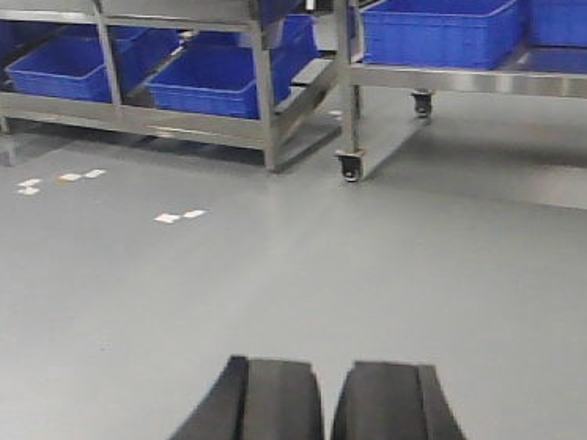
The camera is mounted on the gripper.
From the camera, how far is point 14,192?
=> About 251.2 cm.
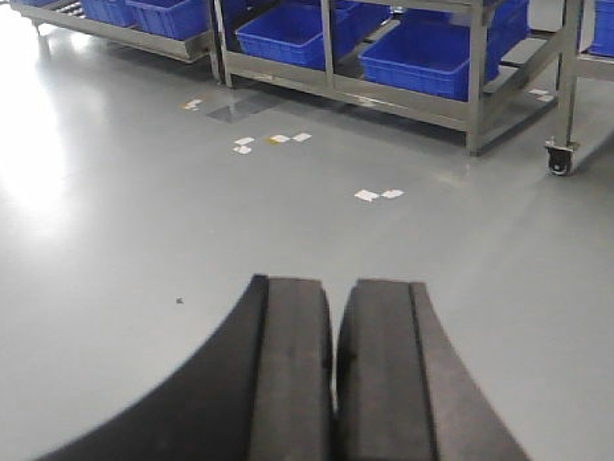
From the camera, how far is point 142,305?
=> About 157.4 cm.
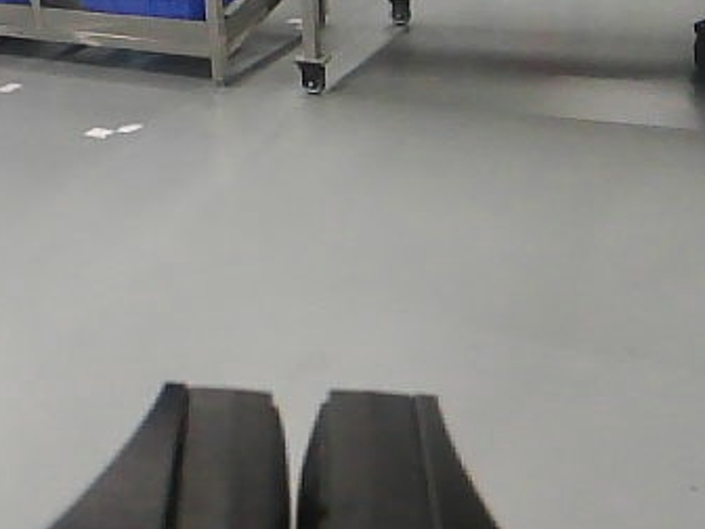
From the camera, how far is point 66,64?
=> About 299.6 cm.
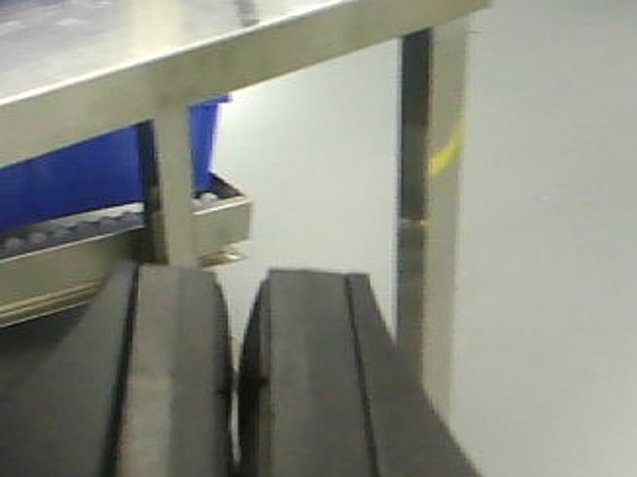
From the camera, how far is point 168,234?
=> About 116.3 cm.
